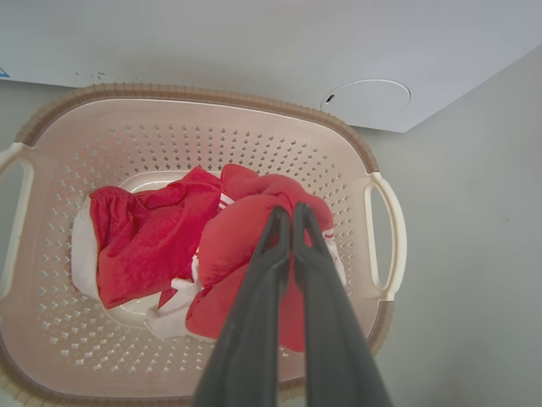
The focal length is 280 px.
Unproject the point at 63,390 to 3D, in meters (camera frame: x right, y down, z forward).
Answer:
(-0.138, 0.124, 0.193)

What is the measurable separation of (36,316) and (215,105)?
223 millimetres

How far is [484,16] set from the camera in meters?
0.212

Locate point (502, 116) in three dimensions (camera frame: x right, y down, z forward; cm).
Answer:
(48.9, -18.4, 53.0)

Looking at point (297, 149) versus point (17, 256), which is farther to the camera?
point (297, 149)

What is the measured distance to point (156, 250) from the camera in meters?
0.273

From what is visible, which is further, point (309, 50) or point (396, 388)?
point (396, 388)

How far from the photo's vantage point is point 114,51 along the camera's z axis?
0.953 ft

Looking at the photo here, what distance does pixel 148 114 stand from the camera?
26.8 cm

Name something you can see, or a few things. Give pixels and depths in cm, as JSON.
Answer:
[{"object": "soft bright red clothes", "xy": [153, 243], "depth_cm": 27.5}, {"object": "small cream perforated plastic basket", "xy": [191, 93], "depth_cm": 25.4}]

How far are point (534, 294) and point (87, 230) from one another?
0.696 m

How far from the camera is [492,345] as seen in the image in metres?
0.421

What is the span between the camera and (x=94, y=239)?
0.940 ft

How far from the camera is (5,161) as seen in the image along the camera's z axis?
19.3 cm

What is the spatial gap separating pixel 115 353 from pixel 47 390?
7.6 cm

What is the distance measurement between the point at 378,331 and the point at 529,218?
494 millimetres

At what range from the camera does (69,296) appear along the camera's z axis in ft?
0.880

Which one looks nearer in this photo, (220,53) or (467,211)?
(220,53)
